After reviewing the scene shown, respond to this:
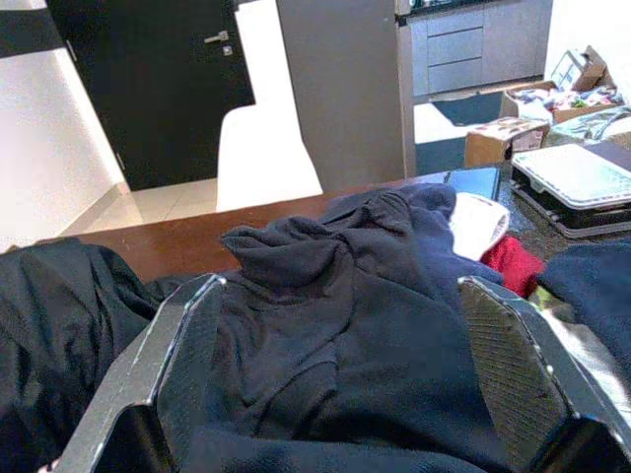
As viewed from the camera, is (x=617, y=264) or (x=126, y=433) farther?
(x=617, y=264)

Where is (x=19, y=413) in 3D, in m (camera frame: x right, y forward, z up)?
(-0.173, 0.234, -0.103)

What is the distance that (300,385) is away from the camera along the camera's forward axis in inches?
8.41

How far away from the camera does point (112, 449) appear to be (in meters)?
0.065

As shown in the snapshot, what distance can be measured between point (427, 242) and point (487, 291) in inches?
6.33

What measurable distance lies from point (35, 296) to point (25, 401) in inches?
2.65

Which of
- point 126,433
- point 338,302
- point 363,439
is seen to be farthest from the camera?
point 338,302

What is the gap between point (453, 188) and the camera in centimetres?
31.5

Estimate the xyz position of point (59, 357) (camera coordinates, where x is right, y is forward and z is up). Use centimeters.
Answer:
(-16.1, 25.2, -7.6)

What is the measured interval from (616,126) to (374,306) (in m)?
1.739

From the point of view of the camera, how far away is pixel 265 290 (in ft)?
1.002

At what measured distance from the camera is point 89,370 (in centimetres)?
25.8

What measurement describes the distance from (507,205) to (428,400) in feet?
1.437

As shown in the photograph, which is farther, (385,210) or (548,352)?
(385,210)

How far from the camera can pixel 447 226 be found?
0.271 metres

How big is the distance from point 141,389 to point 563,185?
0.526 metres

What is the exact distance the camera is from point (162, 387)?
7.0cm

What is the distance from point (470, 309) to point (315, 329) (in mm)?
158

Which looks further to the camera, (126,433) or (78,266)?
(78,266)

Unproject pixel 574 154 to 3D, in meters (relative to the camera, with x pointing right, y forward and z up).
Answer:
(0.341, 0.530, 0.109)

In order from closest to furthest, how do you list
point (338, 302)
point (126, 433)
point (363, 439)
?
point (126, 433)
point (363, 439)
point (338, 302)

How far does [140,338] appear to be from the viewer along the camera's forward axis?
8.0cm

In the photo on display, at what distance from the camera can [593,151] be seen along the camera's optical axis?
70.6cm
